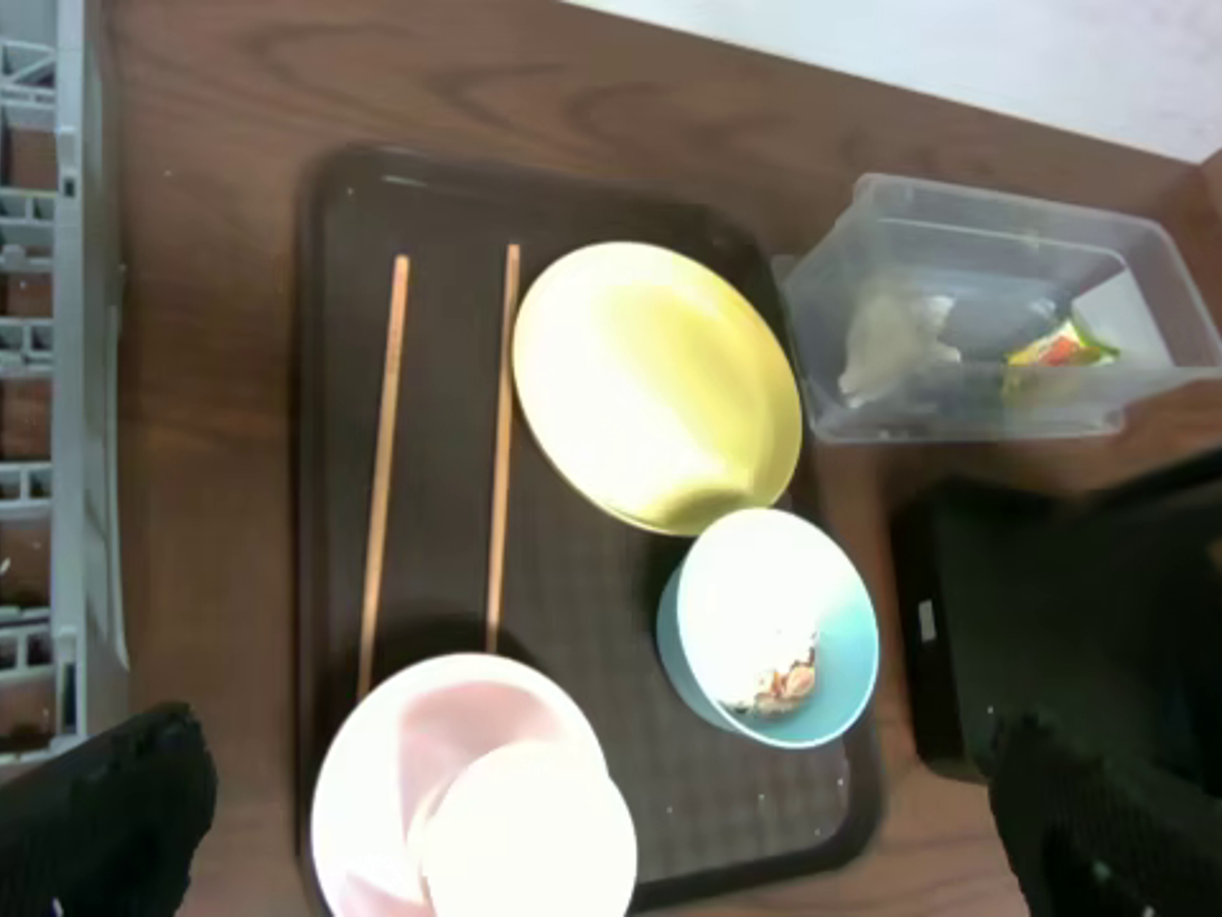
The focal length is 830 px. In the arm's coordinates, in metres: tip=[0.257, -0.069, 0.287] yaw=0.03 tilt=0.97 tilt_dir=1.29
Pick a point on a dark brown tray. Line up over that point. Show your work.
Dark brown tray: at (757, 813)
Spot straight below the gripper: (314, 816)
Error right in the image ~ 0.222 m
Error up in the image ~ 0.009 m
Image right, in the arm's axes = (cos(yaw), sin(yaw)) = (cos(0.03), sin(0.03)) = (1.000, 0.030)
Image up, in the arm's axes = (-sin(yaw), cos(yaw)) = (-0.030, 1.000)
Move = error right * image right + error up * image up = 0.222 * (1.000, 0.030) + 0.009 * (-0.030, 1.000) = (0.222, 0.016) m
New position = tip + move = (0.257, -0.069) + (0.222, 0.016) = (0.479, -0.053) m
Distance to move = sqrt(0.222**2 + 0.016**2) = 0.223 m
Lined up to begin with (within 0.02 m)? 0.223 >= 0.02, so no
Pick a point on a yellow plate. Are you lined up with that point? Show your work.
Yellow plate: at (650, 365)
Spot straight below the gripper: (314, 816)
Error right in the image ~ 0.158 m
Error up in the image ~ 0.253 m
Image right, in the arm's axes = (cos(yaw), sin(yaw)) = (cos(0.03), sin(0.03)) = (1.000, 0.030)
Image up, in the arm's axes = (-sin(yaw), cos(yaw)) = (-0.030, 1.000)
Move = error right * image right + error up * image up = 0.158 * (1.000, 0.030) + 0.253 * (-0.030, 1.000) = (0.150, 0.258) m
New position = tip + move = (0.257, -0.069) + (0.150, 0.258) = (0.407, 0.189) m
Distance to move = sqrt(0.150**2 + 0.258**2) = 0.298 m
Lined up (within 0.02 m)? 0.298 >= 0.02, so no
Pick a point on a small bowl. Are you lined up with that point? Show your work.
Small bowl: at (762, 569)
Spot straight below the gripper: (314, 816)
Error right in the image ~ 0.222 m
Error up in the image ~ 0.133 m
Image right, in the arm's axes = (cos(yaw), sin(yaw)) = (cos(0.03), sin(0.03)) = (1.000, 0.030)
Image up, in the arm's axes = (-sin(yaw), cos(yaw)) = (-0.030, 1.000)
Move = error right * image right + error up * image up = 0.222 * (1.000, 0.030) + 0.133 * (-0.030, 1.000) = (0.218, 0.140) m
New position = tip + move = (0.257, -0.069) + (0.218, 0.140) = (0.475, 0.071) m
Distance to move = sqrt(0.218**2 + 0.140**2) = 0.259 m
Lined up (within 0.02 m)? 0.259 >= 0.02, so no
